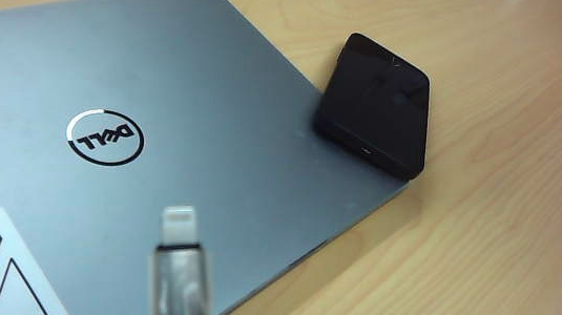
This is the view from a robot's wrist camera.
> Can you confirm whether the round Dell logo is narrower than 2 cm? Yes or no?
No
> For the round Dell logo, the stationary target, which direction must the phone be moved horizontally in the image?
Left
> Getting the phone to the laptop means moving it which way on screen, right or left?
Left
